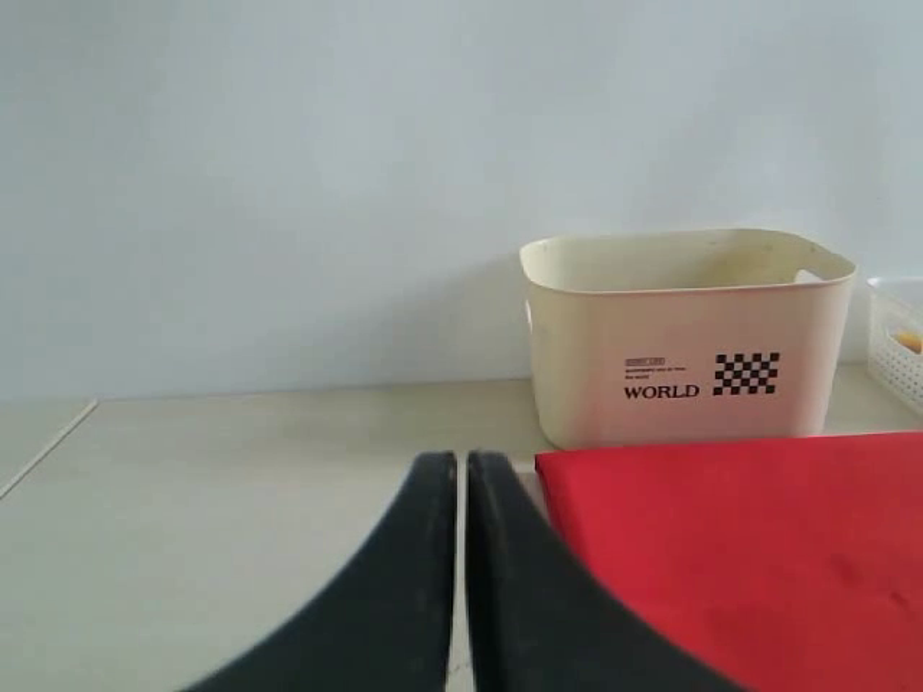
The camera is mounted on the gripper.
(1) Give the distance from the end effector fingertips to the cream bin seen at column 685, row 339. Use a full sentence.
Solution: The straight-line distance between the gripper tips and the cream bin seen at column 685, row 339 is 44.3 cm.
